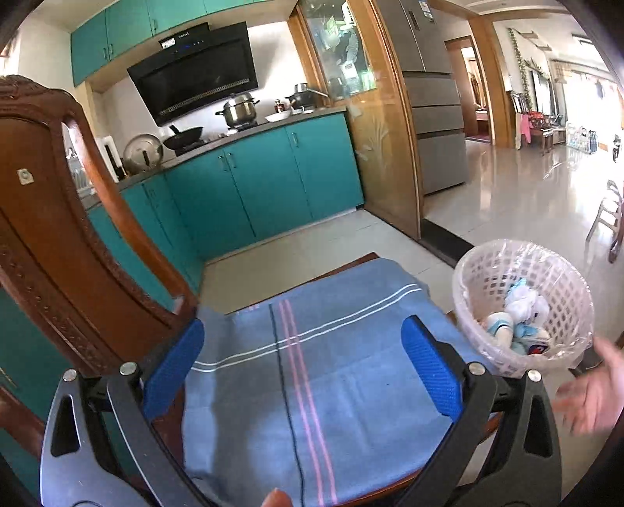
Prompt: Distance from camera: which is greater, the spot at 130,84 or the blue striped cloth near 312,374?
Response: spot at 130,84

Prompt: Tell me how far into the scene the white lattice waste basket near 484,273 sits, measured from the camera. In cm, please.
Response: 34.9

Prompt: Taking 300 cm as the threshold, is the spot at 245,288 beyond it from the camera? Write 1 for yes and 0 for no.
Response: 0

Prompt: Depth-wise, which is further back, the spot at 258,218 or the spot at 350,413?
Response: spot at 258,218

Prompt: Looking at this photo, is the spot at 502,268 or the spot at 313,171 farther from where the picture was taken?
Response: spot at 313,171

